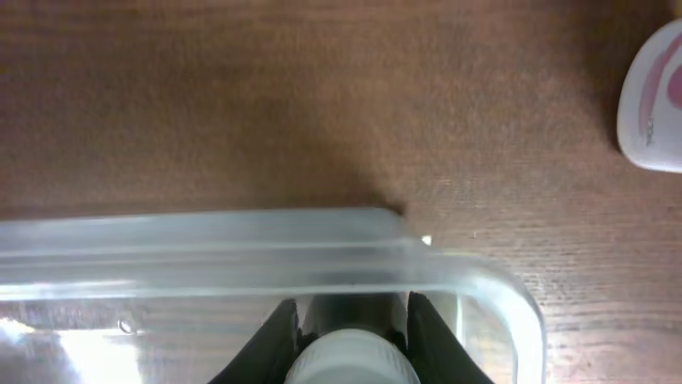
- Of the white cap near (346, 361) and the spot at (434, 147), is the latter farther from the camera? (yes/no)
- Yes
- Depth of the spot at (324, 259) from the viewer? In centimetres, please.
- About 17 cm
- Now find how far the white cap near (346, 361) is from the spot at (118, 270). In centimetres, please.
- About 16 cm
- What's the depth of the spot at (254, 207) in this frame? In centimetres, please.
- About 17 cm
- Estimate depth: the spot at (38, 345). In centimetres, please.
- About 19 cm
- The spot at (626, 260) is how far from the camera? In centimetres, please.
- About 17 cm
